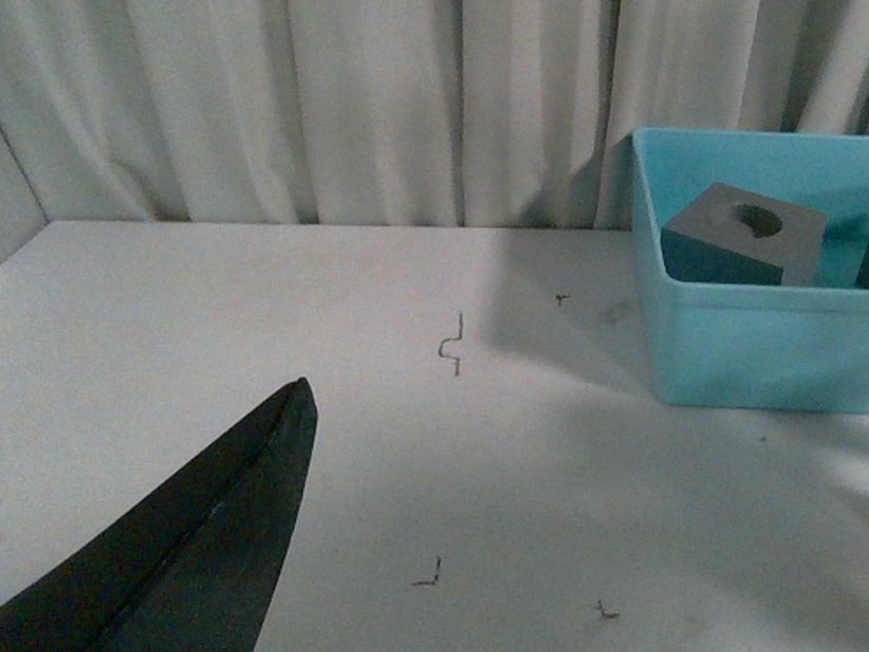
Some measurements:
the box @ [803, 337] lateral displacement from the gripper axis:
right: 0.161 m
the box @ [803, 337] ahead of fingertips along the approach axis:
0.257 m
the cubes @ [741, 240] camera range:
0.477 m
fingertip-to-cubes @ [741, 240] lateral offset:
right: 0.142 m
